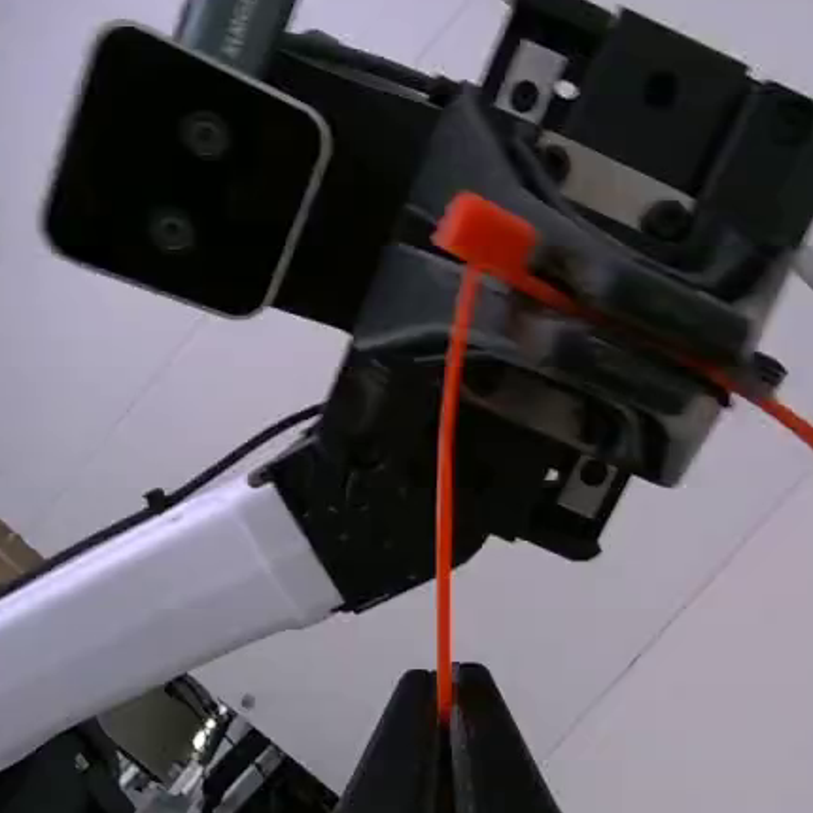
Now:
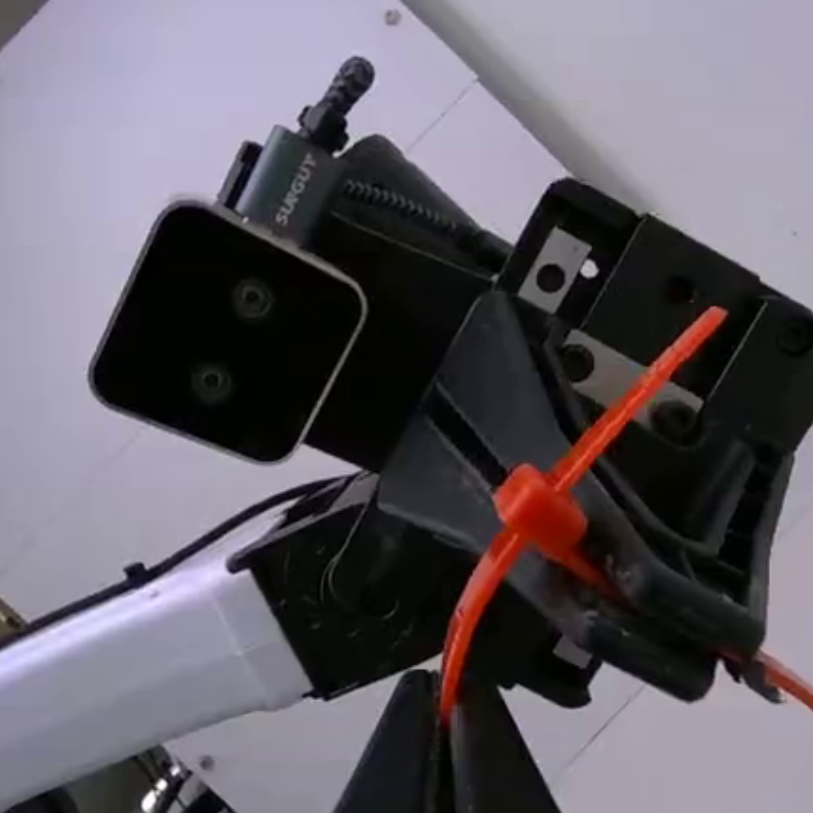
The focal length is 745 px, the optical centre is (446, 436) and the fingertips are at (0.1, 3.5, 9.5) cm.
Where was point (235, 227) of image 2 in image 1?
[175, 49]
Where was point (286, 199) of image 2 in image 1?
[231, 27]
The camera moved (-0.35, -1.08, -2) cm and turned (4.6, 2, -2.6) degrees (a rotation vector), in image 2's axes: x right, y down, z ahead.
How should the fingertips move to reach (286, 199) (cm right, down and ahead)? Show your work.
Match in image 1: (231, 27)
Lens distortion: small
Without the rotation = (231, 27) rotated by (-4.6, -2, 2.6) degrees = (229, 89)
Shift in y = 89 - 199 = -110 px
Pixels from centre = 89 - 436 = -347 px
Depth = (focal length · move down - pixels from centre · move ahead) / shift = (745 · (-1.08) - (-347) · (-2)) / (-110) = (-804.6 - 694) / (-110) = -1498.6 / (-110) = 13.6 cm
Right of the camera = (x - centre x) · depth / focal length = (286 - 446) · 13.6 / 745 = -2.9 cm
Down from the camera = (y - centre y) · depth / focal length = (199 - 436) · 13.6 / 745 = -4.3 cm
From the fingertips = (right, down, depth) - fingertips = (-2.9, -4.3, 13.6) - (0.1, 3.5, 9.5) = (-3.0, -7.8, 4.1) cm
Between the fingers? no
